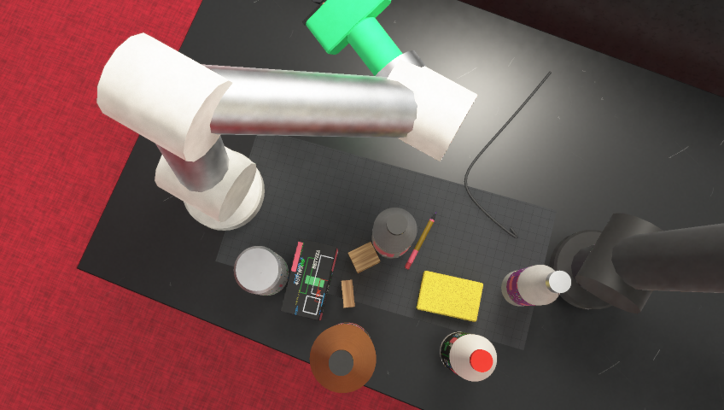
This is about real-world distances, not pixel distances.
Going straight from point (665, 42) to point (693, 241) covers 636 millimeters.
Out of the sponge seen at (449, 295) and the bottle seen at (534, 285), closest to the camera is the bottle.
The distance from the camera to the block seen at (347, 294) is 1067 millimeters.
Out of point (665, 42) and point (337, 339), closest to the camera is point (337, 339).
